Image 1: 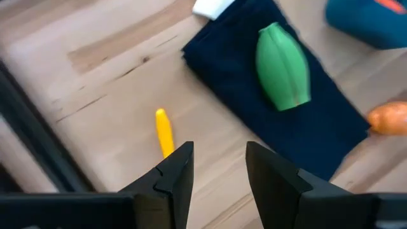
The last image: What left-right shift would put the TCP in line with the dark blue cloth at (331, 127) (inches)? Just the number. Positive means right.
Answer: 5.8
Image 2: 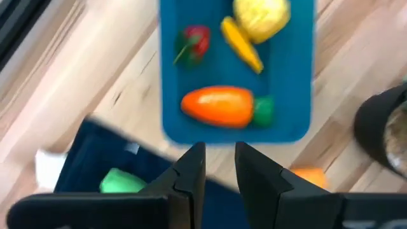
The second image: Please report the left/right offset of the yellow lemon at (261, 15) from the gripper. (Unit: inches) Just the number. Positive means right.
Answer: 1.5
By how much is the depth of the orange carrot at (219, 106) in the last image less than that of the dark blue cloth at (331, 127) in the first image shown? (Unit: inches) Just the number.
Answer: 2.3
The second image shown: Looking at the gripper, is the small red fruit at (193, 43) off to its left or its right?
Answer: left
